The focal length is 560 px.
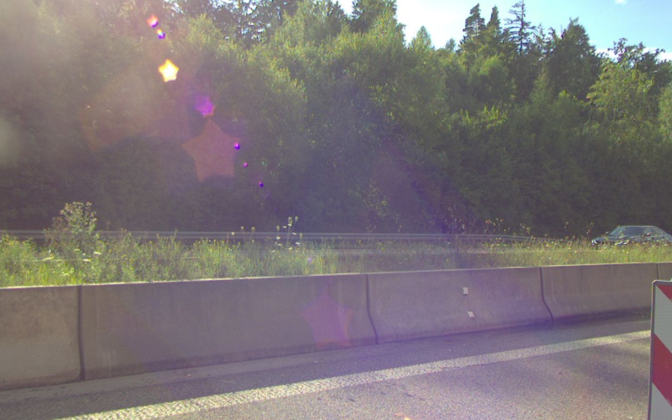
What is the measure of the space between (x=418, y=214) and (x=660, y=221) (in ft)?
104

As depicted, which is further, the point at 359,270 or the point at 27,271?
the point at 359,270

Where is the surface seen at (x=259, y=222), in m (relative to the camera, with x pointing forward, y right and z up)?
(31.20, -4.37, -0.69)

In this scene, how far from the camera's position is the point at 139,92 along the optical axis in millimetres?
27280

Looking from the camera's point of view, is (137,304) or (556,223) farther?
(556,223)

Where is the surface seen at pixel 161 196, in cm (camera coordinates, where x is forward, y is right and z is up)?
(2749, -875, 63)

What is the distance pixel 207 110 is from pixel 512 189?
86.3 ft

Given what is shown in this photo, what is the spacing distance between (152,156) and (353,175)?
13197 mm

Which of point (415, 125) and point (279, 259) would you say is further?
point (415, 125)

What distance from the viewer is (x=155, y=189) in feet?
87.6

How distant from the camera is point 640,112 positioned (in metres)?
50.9

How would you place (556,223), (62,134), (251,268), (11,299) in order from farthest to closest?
(556,223), (62,134), (251,268), (11,299)

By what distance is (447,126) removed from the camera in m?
39.4

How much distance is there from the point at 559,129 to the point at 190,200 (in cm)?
3123

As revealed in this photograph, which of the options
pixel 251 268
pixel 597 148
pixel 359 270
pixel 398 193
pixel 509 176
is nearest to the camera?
pixel 251 268

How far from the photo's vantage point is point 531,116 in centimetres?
4676

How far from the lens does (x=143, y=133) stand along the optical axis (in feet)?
85.7

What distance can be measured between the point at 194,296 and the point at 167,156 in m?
23.0

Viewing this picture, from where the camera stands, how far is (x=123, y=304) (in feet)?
17.8

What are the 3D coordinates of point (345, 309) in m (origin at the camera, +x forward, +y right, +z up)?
(7.03, 0.11, -1.20)

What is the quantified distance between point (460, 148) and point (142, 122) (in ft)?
85.2

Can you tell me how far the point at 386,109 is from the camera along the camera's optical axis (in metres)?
36.6

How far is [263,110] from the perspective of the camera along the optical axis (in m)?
29.8
